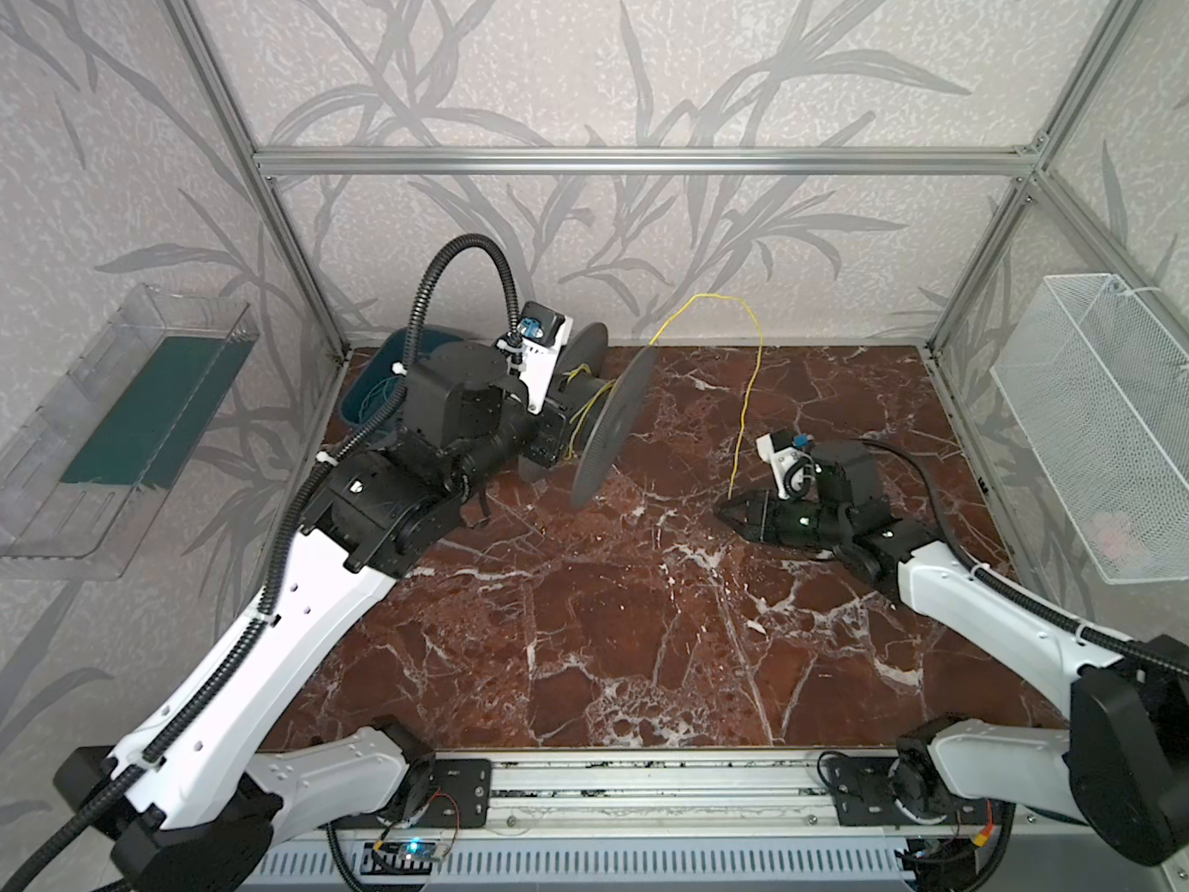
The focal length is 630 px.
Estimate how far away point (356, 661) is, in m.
0.85
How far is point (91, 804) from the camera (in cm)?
35.9
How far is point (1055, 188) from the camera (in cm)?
93.9
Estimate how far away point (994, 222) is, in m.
1.06
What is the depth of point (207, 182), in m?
0.89
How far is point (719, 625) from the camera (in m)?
0.89
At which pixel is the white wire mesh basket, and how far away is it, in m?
(1162, 469), 0.632 m
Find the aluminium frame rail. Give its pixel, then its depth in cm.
(271, 164), 95.9 cm
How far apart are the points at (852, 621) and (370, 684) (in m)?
0.67
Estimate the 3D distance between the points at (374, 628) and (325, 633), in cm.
50.8
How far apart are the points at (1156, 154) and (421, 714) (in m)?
1.17
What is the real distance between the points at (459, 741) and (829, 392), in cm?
83.1
